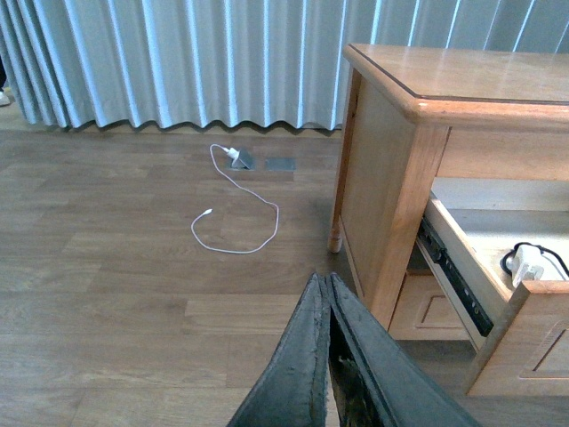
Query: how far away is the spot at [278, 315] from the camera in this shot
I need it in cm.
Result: 78.6cm
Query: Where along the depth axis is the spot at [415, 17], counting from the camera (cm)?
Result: 150.0cm
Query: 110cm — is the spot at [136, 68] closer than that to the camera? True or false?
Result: False
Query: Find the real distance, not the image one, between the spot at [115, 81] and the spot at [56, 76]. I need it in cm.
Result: 23.7cm
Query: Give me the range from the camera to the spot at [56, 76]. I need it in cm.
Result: 153.3cm
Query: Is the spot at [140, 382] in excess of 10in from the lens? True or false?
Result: True
